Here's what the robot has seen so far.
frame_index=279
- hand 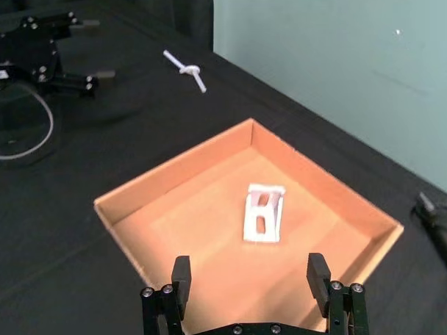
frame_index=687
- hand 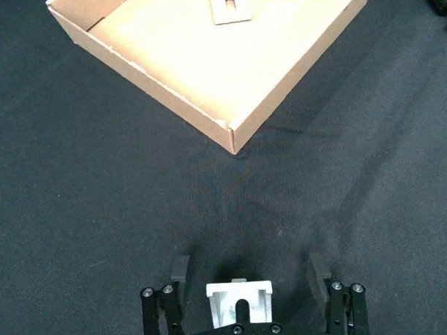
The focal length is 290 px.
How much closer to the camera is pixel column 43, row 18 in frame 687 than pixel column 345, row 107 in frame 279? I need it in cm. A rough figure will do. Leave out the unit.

43

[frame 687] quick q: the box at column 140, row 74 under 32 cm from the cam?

yes

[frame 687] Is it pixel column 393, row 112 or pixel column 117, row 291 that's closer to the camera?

pixel column 117, row 291

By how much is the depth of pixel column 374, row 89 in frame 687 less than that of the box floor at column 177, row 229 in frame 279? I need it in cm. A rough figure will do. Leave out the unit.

5

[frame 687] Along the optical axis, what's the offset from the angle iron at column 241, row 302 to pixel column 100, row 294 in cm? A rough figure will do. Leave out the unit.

4

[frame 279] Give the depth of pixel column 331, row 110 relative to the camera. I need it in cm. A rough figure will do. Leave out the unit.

76

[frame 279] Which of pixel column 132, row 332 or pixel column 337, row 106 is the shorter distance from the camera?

pixel column 132, row 332

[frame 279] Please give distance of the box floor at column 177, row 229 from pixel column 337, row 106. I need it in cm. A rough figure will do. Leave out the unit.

61

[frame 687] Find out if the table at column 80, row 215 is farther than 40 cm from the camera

no

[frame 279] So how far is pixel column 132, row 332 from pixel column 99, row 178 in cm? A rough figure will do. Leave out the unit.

17

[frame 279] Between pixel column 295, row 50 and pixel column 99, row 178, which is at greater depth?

pixel column 295, row 50

